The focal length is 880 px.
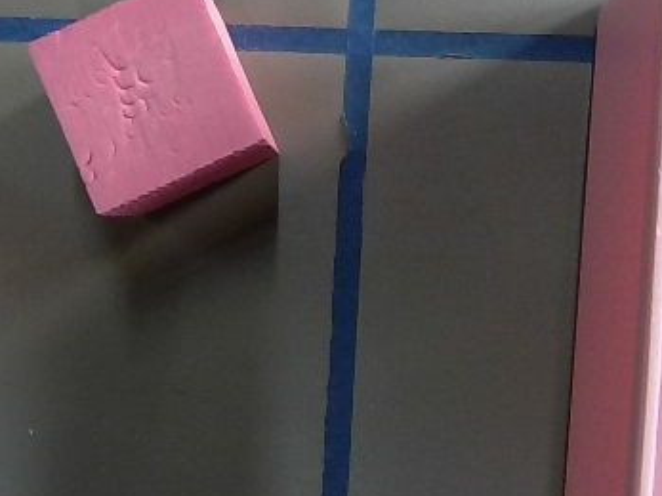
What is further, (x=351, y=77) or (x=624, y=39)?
(x=351, y=77)

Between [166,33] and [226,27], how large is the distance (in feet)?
0.200

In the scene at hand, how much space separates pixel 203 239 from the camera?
0.338 metres

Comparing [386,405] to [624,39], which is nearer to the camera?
[624,39]

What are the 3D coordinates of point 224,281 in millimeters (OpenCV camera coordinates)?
(-41, 13, 339)

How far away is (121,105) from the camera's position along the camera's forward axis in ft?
0.919

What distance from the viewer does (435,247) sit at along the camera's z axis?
33.7cm

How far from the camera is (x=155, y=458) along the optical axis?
341 millimetres

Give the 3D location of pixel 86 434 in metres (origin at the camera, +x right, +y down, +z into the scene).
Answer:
(-0.095, 0.072, 0.342)

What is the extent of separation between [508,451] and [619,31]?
15.6cm

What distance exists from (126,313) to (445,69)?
0.506 ft

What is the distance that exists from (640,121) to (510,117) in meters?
0.083

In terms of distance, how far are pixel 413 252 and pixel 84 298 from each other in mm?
128

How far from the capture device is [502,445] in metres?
0.338

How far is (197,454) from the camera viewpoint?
341mm

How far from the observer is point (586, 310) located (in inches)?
12.62

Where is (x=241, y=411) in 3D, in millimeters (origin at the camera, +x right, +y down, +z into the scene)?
(-34, 62, 340)

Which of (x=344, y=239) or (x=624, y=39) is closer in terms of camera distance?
(x=624, y=39)

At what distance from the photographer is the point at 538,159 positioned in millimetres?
335

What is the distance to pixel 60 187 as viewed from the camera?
0.339m

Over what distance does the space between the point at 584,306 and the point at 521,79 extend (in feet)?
0.286
